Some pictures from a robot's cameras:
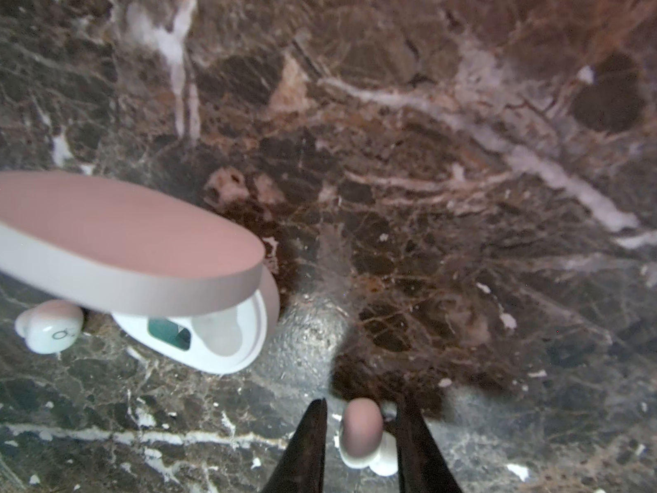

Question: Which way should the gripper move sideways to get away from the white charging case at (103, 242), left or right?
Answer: Right

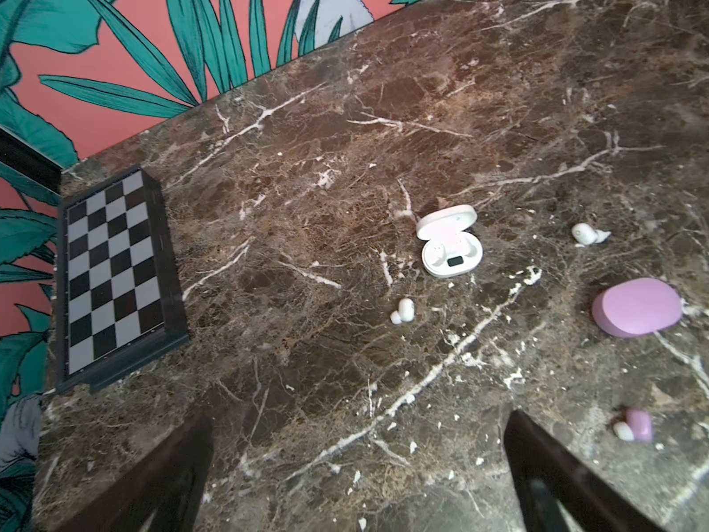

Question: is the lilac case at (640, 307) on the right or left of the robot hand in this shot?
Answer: Right

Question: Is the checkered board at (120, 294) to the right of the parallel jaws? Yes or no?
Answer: No

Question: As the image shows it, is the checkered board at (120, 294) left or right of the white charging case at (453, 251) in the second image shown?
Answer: Left

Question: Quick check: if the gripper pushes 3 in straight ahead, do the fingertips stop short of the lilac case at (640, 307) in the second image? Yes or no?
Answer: Yes

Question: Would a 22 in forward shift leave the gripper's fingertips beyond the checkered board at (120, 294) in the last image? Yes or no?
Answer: Yes

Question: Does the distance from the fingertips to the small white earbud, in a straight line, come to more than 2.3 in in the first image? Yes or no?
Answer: Yes

